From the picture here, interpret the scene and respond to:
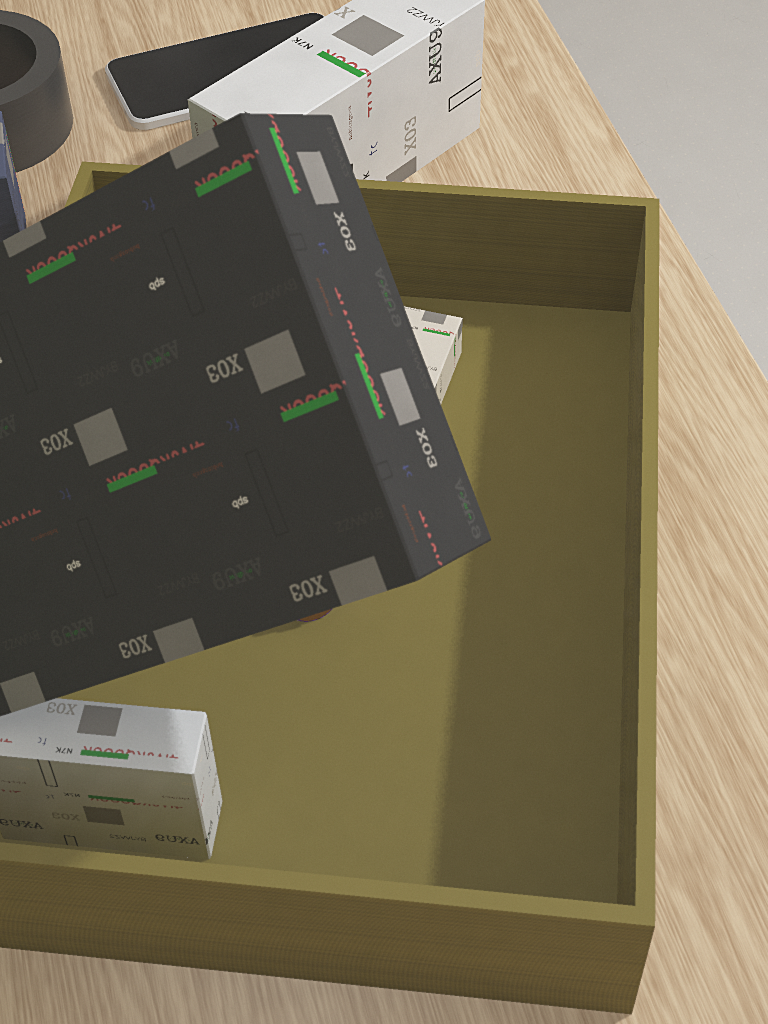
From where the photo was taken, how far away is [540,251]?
83.8 cm

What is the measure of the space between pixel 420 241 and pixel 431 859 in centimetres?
34.2

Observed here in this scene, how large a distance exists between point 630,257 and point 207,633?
38.3 cm

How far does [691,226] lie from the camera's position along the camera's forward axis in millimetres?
1984

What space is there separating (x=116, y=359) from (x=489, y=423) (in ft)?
0.994

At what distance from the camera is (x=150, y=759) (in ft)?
1.983

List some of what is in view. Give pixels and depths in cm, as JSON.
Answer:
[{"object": "box", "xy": [109, 778], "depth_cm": 61.0}]

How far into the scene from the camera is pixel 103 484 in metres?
0.558

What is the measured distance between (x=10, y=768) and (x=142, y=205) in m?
0.226

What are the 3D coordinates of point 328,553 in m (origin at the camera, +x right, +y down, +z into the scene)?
(-0.018, 0.014, 0.521)

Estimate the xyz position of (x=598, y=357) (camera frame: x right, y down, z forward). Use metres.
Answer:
(0.113, -0.081, 0.841)

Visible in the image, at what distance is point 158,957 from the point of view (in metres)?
0.622

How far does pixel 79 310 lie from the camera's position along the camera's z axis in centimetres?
54.7

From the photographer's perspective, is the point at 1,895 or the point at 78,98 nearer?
the point at 1,895

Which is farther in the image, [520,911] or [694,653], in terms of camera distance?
[694,653]

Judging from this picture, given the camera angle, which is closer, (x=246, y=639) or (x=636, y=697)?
(x=636, y=697)

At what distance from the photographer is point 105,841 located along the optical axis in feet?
2.137

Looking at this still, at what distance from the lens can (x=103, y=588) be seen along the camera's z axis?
568 millimetres
